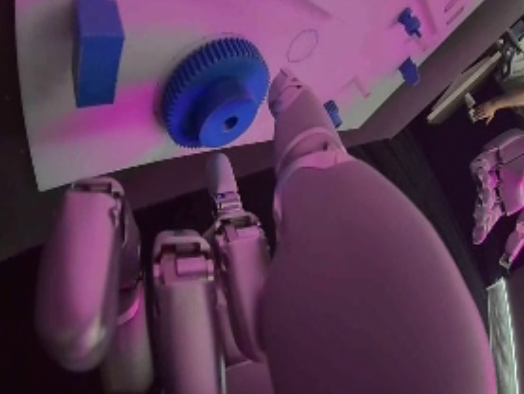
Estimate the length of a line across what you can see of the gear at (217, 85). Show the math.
Physical size ≈ 5.6 cm
Endpoints: (187, 147), (241, 38)
Size in pixels = sqrt((241 - 187)^2 + (147 - 38)^2) = 122 px
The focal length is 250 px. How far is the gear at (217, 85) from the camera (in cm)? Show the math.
Distance = focal length * physical size / size in pixels = 250 * 5.6 / 122 = 11.5 cm
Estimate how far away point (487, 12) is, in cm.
27.7
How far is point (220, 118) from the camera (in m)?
0.121
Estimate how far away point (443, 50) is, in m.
0.322
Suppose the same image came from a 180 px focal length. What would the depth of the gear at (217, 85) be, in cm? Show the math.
Distance = focal length * physical size / size in pixels = 180 * 5.6 / 122 = 8.3 cm
